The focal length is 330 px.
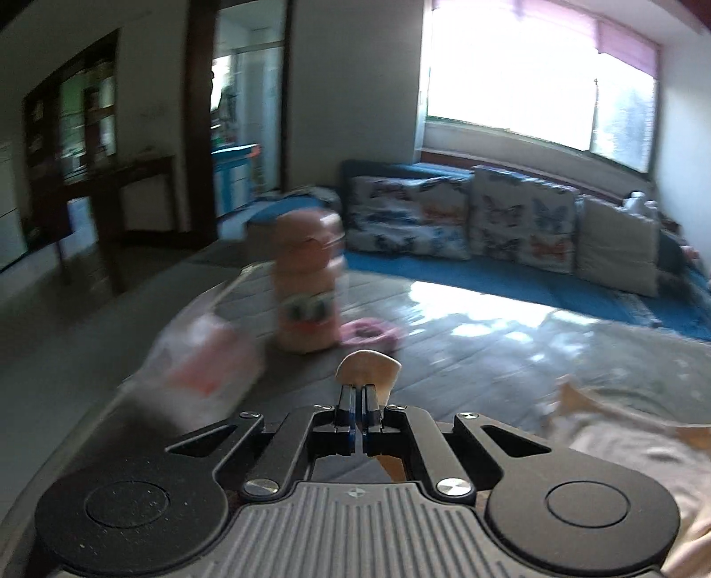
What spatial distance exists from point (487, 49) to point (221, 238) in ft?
8.890

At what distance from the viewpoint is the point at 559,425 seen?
29.1 cm

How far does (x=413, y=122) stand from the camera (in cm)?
164.8

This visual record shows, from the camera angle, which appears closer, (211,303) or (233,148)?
(211,303)

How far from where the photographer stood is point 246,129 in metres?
3.479

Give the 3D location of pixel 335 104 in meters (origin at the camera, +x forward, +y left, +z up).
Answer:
(1.660, 0.137, 1.222)

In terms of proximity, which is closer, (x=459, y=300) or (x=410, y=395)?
(x=410, y=395)

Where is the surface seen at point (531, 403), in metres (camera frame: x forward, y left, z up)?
(0.324, -0.193, -0.102)

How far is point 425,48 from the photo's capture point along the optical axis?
56.87 inches

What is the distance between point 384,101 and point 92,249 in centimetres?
302.3

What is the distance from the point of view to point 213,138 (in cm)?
212.7

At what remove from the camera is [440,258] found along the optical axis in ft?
4.951

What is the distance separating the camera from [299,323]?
0.347 m

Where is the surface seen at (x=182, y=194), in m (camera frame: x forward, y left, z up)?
(2.154, 1.344, 0.902)

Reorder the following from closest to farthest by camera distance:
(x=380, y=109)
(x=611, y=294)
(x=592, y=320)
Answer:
(x=592, y=320), (x=611, y=294), (x=380, y=109)

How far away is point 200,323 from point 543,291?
1.421 meters

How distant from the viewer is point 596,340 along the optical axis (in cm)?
43.1

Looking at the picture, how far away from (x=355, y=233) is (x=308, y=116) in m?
0.868

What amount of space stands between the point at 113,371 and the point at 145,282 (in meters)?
0.923

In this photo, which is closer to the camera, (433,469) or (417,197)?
(433,469)

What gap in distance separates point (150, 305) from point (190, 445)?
204.5 centimetres

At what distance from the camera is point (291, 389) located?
12.94 inches

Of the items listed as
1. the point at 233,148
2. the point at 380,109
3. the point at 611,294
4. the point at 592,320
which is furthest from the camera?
the point at 233,148
